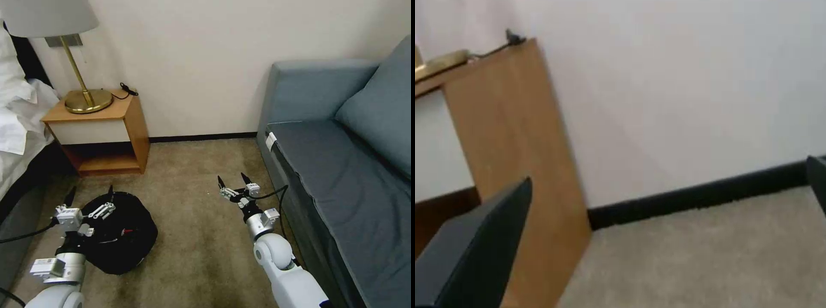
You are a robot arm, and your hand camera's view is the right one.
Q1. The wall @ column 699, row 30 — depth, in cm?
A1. roughly 76.2 centimetres

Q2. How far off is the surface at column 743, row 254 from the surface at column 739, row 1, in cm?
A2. roughly 40.0 centimetres

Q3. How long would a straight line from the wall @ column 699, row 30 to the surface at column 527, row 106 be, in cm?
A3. roughly 41.3 centimetres

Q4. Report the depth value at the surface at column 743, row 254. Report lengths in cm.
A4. roughly 68.7 centimetres

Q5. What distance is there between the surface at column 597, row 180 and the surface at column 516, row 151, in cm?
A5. roughly 26.8 centimetres

